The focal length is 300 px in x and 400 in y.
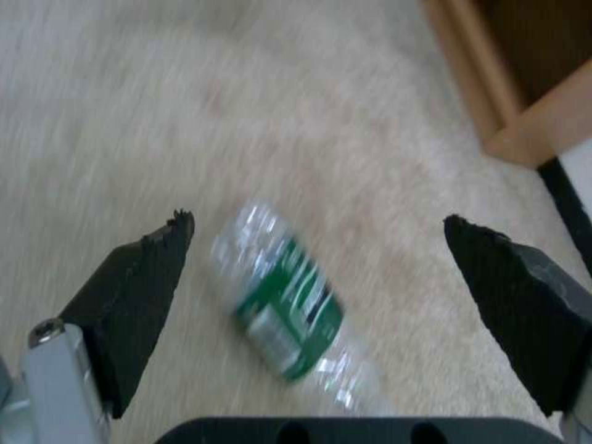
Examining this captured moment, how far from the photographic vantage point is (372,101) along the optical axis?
0.45 m

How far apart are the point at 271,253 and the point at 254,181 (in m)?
0.10

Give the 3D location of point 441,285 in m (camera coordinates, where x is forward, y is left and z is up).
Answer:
(0.384, -0.185, -0.060)

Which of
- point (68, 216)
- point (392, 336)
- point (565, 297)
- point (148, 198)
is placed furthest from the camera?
point (392, 336)

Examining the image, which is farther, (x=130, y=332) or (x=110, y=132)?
(x=110, y=132)

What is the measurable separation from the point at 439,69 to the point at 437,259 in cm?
42.4

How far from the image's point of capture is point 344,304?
28.6 cm

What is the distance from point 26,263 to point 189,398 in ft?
0.35

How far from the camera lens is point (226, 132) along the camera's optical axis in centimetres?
28.0

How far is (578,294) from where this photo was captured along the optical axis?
0.08 meters

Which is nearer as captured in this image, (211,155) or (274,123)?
(211,155)

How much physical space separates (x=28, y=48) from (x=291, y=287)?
220mm

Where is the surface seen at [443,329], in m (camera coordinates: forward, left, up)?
(0.354, -0.172, -0.094)

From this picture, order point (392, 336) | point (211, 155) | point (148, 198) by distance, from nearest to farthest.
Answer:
point (148, 198), point (211, 155), point (392, 336)

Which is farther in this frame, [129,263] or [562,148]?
[562,148]

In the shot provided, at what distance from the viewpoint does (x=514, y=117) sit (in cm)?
60.6

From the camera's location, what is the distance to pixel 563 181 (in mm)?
784

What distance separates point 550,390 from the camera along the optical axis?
0.08 metres

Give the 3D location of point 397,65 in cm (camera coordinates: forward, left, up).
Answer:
(55.2, -18.5, 21.7)

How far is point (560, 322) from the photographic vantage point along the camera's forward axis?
0.07 metres

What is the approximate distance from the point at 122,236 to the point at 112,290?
5.64 inches

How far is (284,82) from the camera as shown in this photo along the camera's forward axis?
355mm

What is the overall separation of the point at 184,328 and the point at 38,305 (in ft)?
0.26
